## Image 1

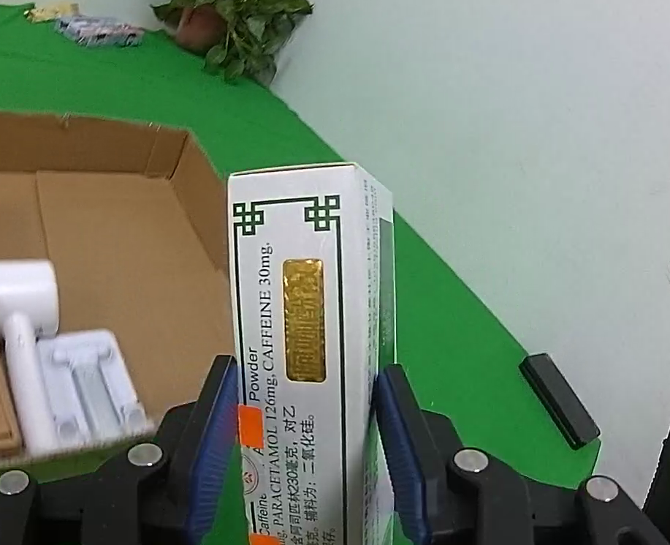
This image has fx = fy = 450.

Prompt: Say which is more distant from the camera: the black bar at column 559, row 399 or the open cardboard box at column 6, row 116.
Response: The black bar.

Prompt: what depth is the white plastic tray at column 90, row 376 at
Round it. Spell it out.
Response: Twenty-seven centimetres.

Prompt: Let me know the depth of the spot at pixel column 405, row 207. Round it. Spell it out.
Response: Eighty-five centimetres.

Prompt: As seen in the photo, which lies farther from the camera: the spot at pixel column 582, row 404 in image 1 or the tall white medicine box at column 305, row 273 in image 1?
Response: The spot at pixel column 582, row 404 in image 1.

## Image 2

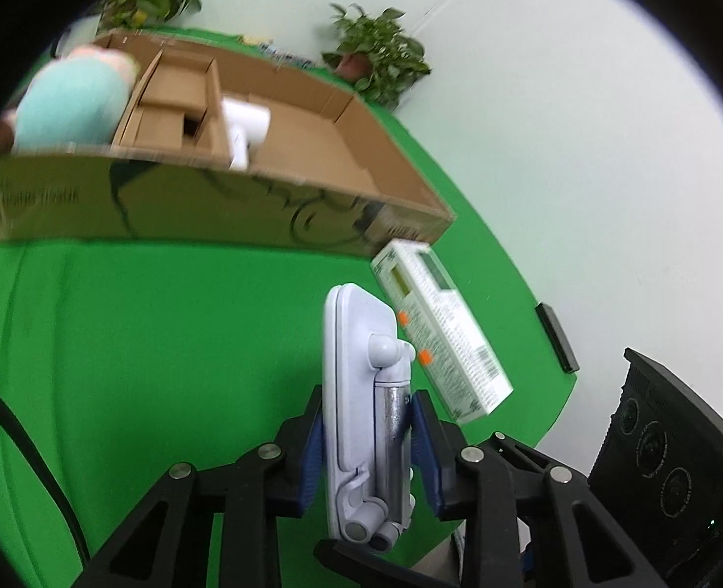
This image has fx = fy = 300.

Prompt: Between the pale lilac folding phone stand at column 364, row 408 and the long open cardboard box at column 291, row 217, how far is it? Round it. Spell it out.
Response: Fifteen centimetres.

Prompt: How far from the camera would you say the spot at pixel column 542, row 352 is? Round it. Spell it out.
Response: Forty-eight centimetres.

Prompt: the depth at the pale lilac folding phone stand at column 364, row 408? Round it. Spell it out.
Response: Ten centimetres.

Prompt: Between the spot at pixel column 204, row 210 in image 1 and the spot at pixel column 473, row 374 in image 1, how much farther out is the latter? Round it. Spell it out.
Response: Ten centimetres.

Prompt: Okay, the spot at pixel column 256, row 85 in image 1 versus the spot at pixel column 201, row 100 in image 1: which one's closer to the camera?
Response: The spot at pixel column 201, row 100 in image 1.

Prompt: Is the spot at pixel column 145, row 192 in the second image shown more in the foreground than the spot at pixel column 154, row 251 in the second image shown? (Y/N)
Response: Y.

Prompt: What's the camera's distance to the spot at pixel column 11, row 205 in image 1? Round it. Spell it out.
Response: Thirty-six centimetres.

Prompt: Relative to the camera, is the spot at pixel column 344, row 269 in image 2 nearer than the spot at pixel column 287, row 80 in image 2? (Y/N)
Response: Y.

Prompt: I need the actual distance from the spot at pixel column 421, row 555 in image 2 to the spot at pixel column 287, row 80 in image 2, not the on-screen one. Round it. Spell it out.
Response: Sixty-one centimetres.

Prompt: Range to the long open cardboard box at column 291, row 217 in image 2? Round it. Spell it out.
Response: Twenty-one centimetres.

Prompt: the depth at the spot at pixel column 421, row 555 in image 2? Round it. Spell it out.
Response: Fourteen centimetres.

